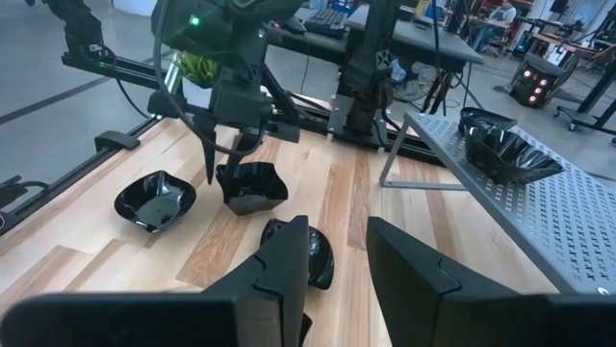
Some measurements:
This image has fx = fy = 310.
[request] Give the depth of the point at [518, 145] relative to the camera.
[1] 256 millimeters
[2] 367 millimeters
[reply] [2]
[request] Is the point at [419, 32] nearer to the camera than the point at [491, 101], or the other way round?
[1] the point at [491, 101]
[2] the point at [419, 32]
[reply] [2]
[request] Tell me how far into the scene the point at [63, 94] sits, measured from the camera.
[1] 4329 millimeters
[2] 2165 millimeters
[3] 1082 millimeters
[reply] [2]
